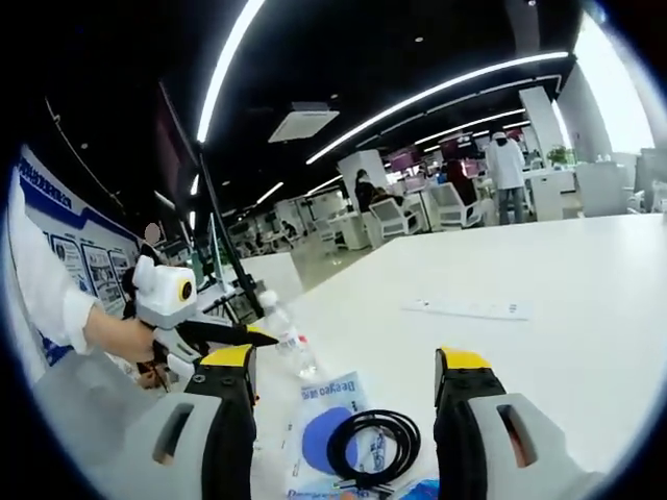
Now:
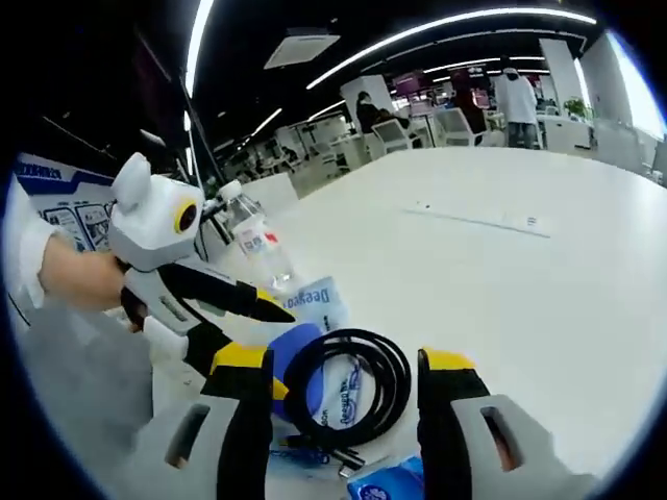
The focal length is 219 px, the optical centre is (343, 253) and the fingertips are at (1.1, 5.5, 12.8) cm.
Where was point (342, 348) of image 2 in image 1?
[368, 423]
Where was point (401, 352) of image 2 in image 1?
[413, 423]
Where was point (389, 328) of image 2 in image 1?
[402, 407]
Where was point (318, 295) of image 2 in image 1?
[345, 386]
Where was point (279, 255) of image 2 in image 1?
[307, 351]
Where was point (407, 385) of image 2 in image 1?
[417, 445]
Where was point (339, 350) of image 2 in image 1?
[366, 424]
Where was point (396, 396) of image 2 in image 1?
[410, 451]
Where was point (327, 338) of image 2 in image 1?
[356, 417]
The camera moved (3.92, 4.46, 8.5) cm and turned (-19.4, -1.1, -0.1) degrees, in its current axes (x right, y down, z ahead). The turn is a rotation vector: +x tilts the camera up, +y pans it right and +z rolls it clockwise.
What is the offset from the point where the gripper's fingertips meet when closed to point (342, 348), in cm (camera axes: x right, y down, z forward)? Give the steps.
Match in image 1: (368, 423)
Lens distortion: too large to triangulate
Estimated depth ~ 18.6 cm
Right of the camera ~ -0.1 cm
Down from the camera ~ 8.7 cm
Offset = (right, down, depth) - fingertips = (-0.1, 8.7, 18.6) - (1.1, 5.5, 12.8) = (-1.2, 3.2, 5.8) cm
Is that point where the fingertips would close? no
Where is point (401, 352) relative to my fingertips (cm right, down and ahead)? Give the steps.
Match in image 1: (413, 423)
Lens distortion: too large to triangulate
Estimated depth ~ 16.4 cm
Right of the camera ~ 4.8 cm
Down from the camera ~ 8.3 cm
Offset = (right, down, depth) - fingertips = (4.8, 8.3, 16.4) - (1.1, 5.5, 12.8) = (3.7, 2.8, 3.6) cm
Is that point where the fingertips would close? no
